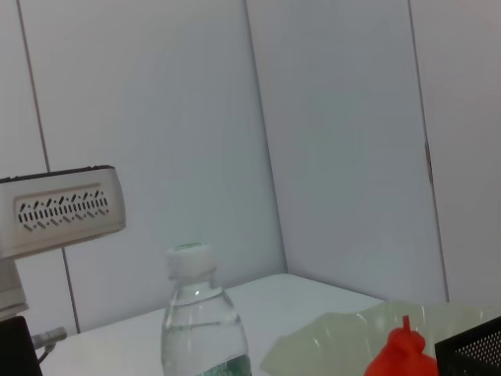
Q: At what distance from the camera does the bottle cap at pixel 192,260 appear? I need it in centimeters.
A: 40.6
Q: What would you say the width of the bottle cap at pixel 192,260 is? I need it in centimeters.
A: 3.0
